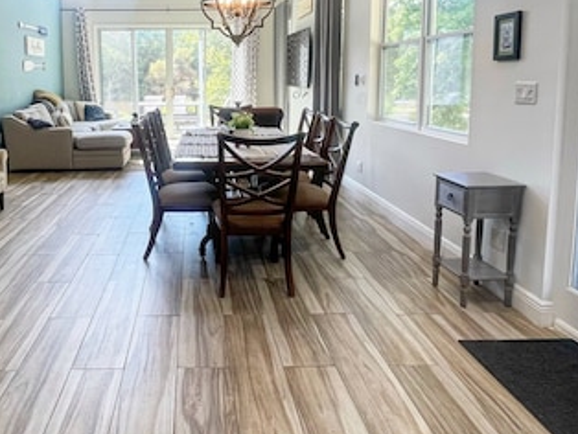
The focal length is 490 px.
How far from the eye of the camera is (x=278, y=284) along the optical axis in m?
3.11

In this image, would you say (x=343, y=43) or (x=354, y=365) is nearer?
(x=354, y=365)

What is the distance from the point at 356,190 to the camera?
5371mm

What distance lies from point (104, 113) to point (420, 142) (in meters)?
6.25

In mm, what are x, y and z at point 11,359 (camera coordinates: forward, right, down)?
(2128, -1251, 632)

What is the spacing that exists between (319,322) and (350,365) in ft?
1.22

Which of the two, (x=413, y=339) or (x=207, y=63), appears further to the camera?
(x=207, y=63)

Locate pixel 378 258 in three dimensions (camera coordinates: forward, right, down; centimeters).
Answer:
(357, 56, 24)

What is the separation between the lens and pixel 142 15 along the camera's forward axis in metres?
8.57

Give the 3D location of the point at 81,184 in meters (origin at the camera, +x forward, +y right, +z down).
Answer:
(5.59, -2.54, -0.40)

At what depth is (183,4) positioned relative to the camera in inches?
342

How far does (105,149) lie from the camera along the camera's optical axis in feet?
20.7

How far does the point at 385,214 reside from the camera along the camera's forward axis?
4.56 metres

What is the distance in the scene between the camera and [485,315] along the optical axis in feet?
9.45

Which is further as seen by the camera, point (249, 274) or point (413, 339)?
point (249, 274)

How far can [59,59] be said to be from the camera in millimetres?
8418

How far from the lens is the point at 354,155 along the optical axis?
544 cm

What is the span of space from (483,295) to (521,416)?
3.52ft

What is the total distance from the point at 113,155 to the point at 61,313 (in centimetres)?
423

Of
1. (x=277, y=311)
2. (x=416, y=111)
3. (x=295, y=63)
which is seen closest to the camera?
(x=277, y=311)

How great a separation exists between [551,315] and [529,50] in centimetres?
133

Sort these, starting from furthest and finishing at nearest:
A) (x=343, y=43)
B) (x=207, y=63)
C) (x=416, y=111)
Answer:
(x=207, y=63) → (x=343, y=43) → (x=416, y=111)

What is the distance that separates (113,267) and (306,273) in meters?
1.26
